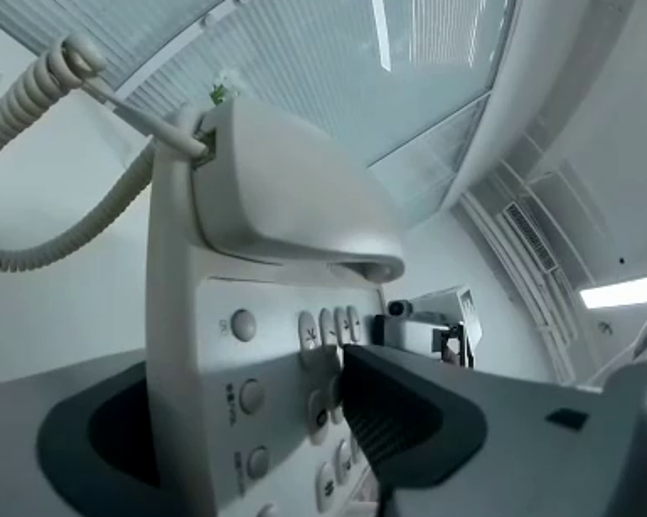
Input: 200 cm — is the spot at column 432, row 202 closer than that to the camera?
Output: No.
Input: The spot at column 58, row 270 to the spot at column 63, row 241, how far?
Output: 22.4 cm.
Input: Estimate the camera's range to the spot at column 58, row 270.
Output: 19.0 cm.
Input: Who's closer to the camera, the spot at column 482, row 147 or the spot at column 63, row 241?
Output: The spot at column 63, row 241.
